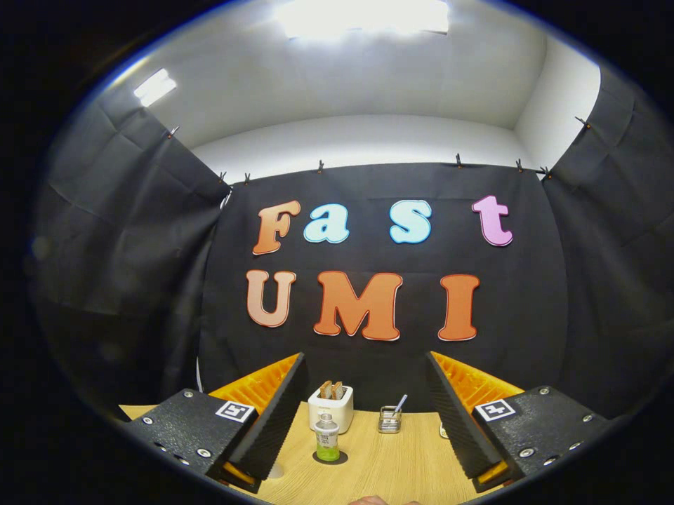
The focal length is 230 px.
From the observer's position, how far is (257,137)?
2.460 meters

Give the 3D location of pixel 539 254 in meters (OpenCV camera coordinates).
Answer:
(0.882, -0.003, 0.724)

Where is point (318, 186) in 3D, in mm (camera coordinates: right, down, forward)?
(-112, -424, 1253)

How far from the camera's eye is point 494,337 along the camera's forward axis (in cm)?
65.5

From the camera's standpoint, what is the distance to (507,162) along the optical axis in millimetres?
1609

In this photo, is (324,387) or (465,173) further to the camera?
(465,173)

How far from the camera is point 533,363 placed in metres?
0.539

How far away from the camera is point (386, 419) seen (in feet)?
1.752

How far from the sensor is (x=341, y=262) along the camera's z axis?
3.203 ft

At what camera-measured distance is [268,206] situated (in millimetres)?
1316

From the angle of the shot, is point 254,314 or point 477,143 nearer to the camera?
point 254,314

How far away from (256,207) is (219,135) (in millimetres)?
2326

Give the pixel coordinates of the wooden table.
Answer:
(397, 470)

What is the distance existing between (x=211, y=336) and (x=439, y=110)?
3073mm

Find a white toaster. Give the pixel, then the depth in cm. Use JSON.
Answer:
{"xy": [331, 408], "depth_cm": 51.8}

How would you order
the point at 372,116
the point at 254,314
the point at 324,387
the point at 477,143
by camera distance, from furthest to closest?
1. the point at 372,116
2. the point at 477,143
3. the point at 254,314
4. the point at 324,387

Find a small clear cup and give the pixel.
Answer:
[390, 419]

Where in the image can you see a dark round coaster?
(340, 460)

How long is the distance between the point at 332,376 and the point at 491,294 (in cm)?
72.7

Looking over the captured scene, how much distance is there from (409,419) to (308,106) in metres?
3.107

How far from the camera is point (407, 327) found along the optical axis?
77.6 centimetres
